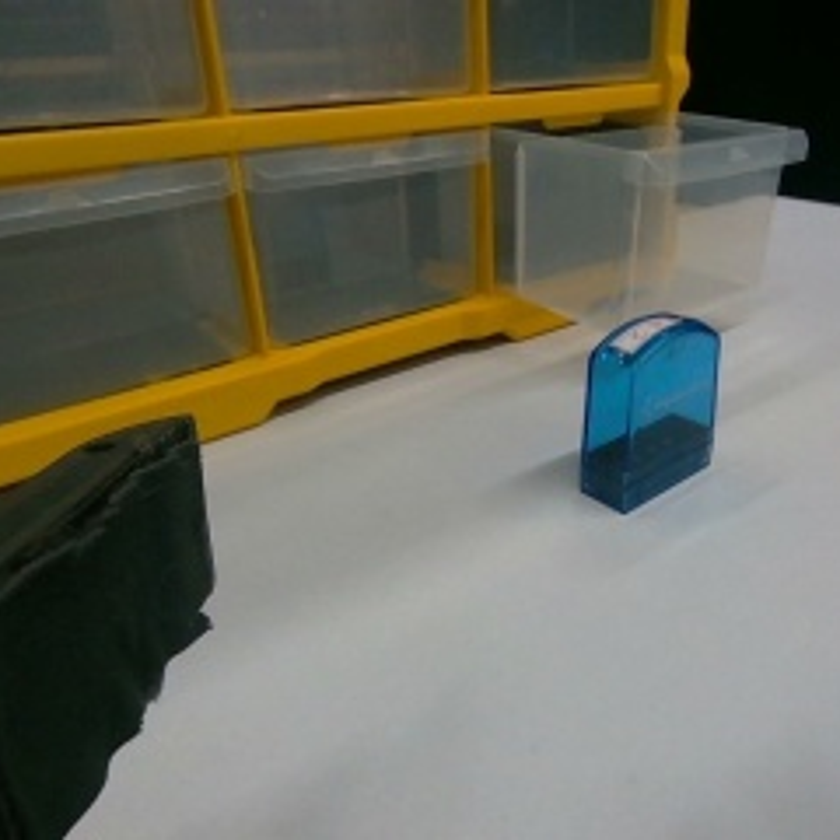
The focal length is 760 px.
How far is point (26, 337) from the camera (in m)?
0.268
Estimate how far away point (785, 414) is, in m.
0.324
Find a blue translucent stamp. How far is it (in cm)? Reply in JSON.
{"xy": [652, 365], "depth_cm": 24.4}
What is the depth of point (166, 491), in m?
0.081
